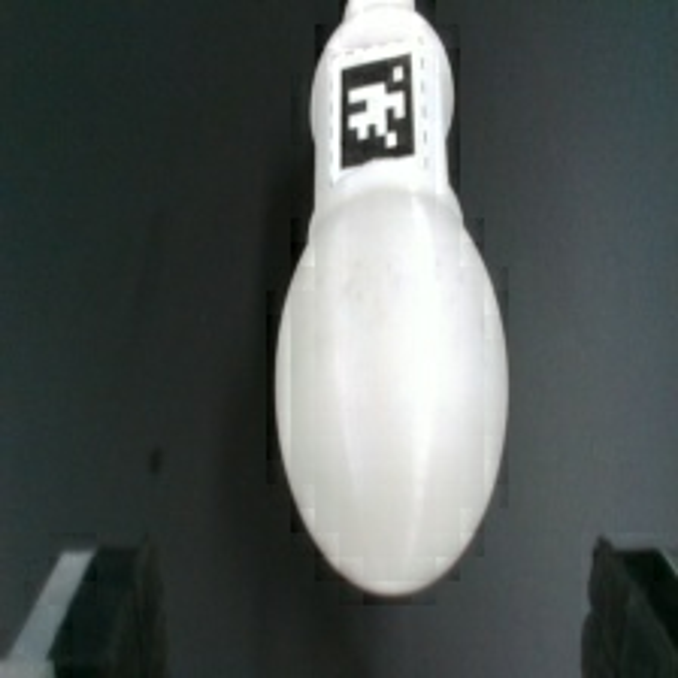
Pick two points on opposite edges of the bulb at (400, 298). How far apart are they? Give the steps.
Real size: about 5.1 cm
Opposite edges: (286, 298), (494, 298)
Size in pixels = 494 - 286 = 208 px
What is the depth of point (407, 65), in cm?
13.3
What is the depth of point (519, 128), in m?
0.179
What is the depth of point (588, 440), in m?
0.158
